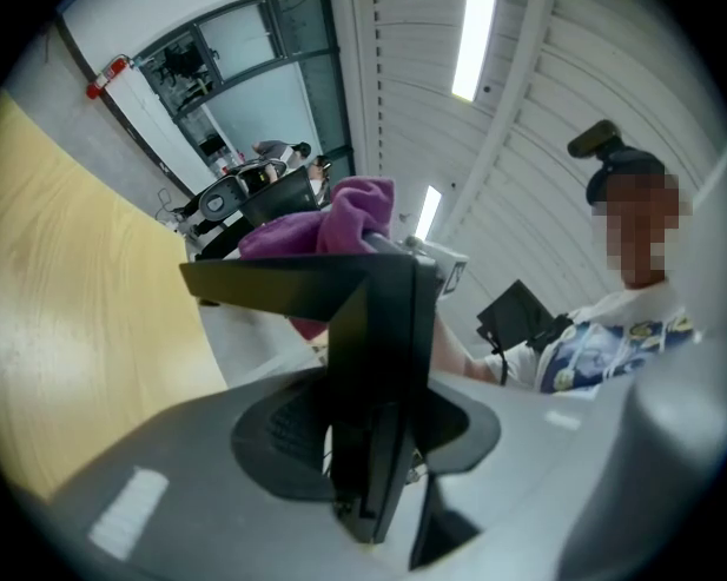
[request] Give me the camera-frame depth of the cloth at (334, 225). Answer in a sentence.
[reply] Along the camera's viewing axis, the cloth at (334, 225) is 0.13 m out.
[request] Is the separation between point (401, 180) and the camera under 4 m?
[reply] Yes.
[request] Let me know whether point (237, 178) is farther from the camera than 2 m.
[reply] No.
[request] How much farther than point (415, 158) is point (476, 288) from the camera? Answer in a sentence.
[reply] Seen from the camera, point (476, 288) lies further off than point (415, 158) by about 0.48 m.
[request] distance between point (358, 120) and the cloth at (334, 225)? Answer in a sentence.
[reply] The direct distance between point (358, 120) and the cloth at (334, 225) works out to 3.00 m.
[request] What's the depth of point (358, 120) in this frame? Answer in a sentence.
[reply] Looking through the camera, point (358, 120) is about 1.94 m away.
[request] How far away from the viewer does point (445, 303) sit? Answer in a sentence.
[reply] The z-distance from the camera to point (445, 303) is 3.54 m.
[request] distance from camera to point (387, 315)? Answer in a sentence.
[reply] Seen from the camera, point (387, 315) lies at a depth of 0.07 m.
